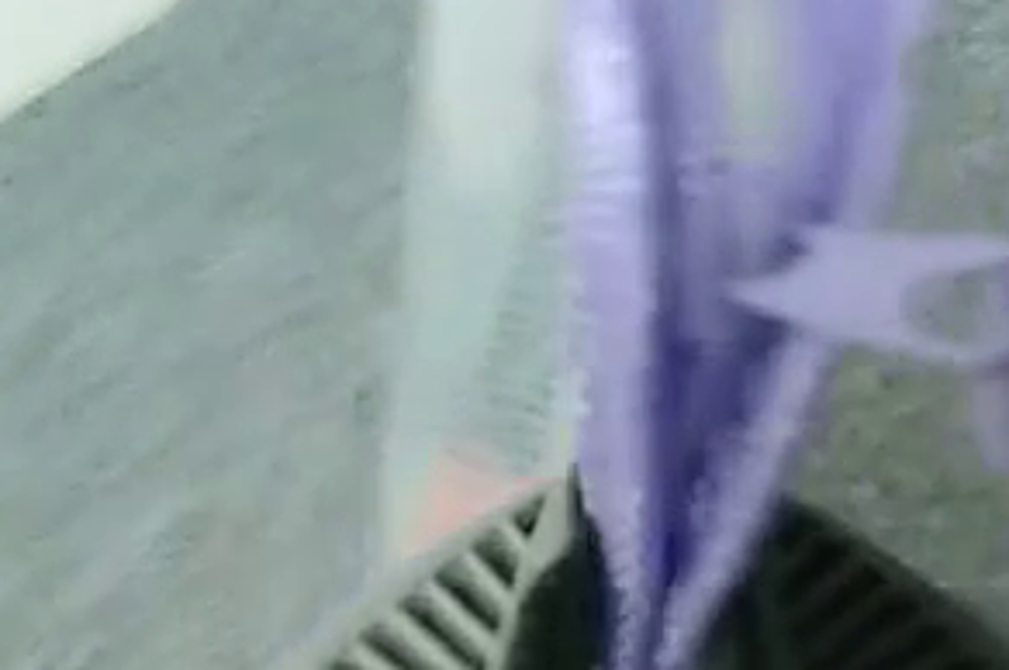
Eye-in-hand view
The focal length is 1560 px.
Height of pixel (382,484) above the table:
0.0cm
